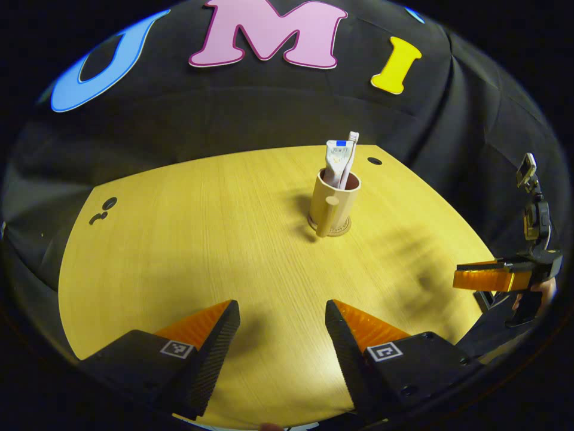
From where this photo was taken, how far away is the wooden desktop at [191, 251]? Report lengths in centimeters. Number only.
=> 30.7
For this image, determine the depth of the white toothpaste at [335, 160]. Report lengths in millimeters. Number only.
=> 288
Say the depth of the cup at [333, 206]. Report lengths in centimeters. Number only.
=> 28.3
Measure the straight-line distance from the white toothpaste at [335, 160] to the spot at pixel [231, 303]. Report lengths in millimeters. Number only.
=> 267
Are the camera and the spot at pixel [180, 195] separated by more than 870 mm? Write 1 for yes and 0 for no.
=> 0
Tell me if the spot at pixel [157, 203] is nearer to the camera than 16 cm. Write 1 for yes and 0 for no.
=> 0
